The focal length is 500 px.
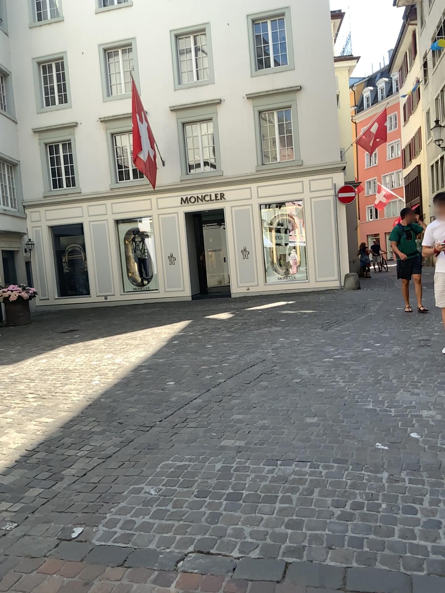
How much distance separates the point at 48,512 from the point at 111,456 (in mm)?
717

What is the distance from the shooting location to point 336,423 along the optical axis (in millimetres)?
3658

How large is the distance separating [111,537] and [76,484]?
0.73 m

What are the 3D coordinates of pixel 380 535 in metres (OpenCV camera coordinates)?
(0.71, 1.09, 2.25)

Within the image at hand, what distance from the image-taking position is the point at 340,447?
3.23 meters

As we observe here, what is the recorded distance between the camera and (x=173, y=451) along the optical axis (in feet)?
11.3

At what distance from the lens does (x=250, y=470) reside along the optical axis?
119 inches

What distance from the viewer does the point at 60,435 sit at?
13.0ft

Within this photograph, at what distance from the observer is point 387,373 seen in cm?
480

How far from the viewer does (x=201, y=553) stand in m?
2.24

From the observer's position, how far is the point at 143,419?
4.23m

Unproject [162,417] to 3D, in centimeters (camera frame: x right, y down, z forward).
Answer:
(-53, 105, 426)

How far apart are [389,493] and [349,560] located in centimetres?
62

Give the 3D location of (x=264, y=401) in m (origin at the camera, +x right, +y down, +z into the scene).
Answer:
(0.37, 0.95, 4.43)

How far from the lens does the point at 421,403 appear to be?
12.8 ft
